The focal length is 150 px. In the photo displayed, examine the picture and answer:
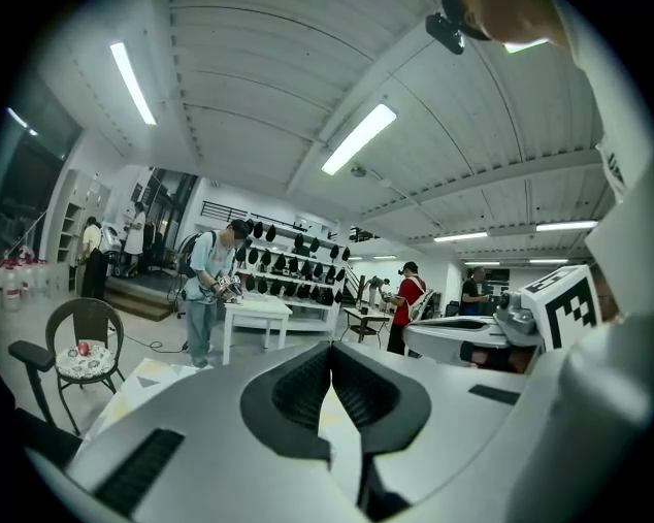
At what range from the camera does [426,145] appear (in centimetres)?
143.8

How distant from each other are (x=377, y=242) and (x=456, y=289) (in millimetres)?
3122

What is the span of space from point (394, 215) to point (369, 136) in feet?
7.73

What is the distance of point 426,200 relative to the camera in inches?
89.50

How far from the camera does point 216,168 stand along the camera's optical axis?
241.9cm

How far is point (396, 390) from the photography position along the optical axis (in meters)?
0.05

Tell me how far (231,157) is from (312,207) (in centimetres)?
186.5

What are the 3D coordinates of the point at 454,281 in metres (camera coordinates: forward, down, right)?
(4.172, 0.620, 4.105)

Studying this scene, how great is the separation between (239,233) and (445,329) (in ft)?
4.77

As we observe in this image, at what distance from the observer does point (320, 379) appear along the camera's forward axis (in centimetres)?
8.3

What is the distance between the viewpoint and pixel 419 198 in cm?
239.4

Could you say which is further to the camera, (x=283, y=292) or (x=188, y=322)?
(x=283, y=292)

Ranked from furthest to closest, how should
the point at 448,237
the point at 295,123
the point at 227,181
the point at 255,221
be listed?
the point at 448,237
the point at 227,181
the point at 255,221
the point at 295,123

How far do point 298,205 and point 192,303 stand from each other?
106.06 inches

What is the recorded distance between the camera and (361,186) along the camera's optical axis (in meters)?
2.61

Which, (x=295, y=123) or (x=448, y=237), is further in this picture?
(x=448, y=237)

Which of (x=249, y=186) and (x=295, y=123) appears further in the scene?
(x=249, y=186)

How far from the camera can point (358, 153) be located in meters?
1.85

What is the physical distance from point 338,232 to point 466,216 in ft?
9.26

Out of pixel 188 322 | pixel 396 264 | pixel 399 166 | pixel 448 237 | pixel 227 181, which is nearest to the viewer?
pixel 188 322

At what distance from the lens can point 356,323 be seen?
277.0 centimetres

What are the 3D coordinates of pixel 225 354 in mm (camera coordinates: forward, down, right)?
(1111, 817, -899)

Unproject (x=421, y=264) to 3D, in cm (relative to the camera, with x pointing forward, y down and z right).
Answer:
(478.0, 9.7, 318.1)
